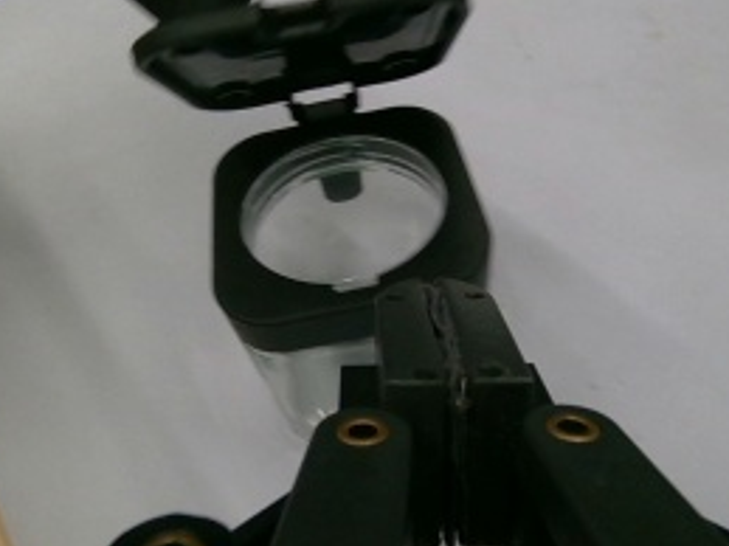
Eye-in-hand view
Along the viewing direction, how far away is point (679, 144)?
The photo places point (679, 144) at a depth of 28.2cm.

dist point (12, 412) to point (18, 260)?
distance from point (12, 412) to point (18, 260) is roughly 8.0cm

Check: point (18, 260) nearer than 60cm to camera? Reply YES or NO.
YES

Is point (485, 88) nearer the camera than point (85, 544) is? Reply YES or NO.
NO

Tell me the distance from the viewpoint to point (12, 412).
The photo places point (12, 412) at a depth of 23.4cm.

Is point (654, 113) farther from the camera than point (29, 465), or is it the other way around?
Of point (654, 113) and point (29, 465), the more remote from the camera is point (654, 113).

